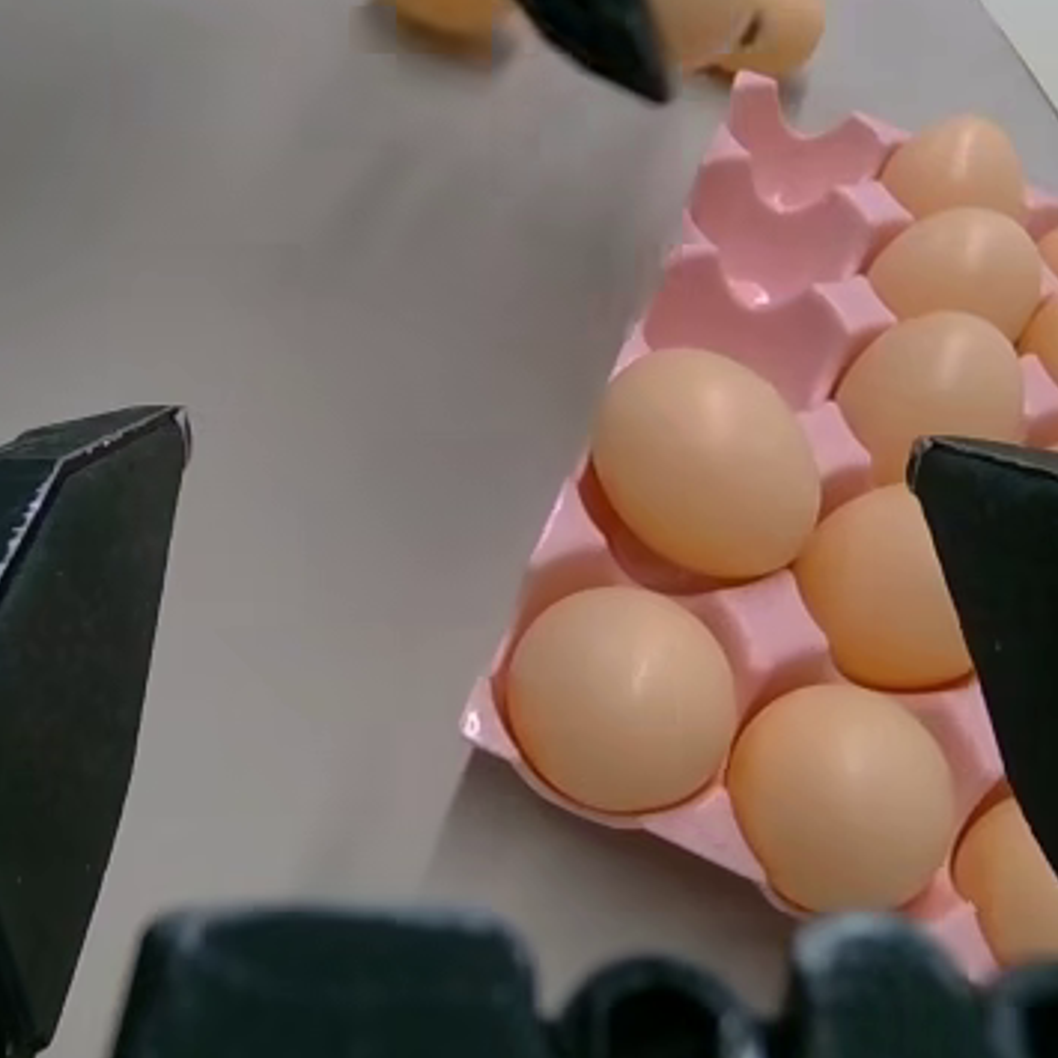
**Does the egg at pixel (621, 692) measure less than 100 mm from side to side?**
Yep.

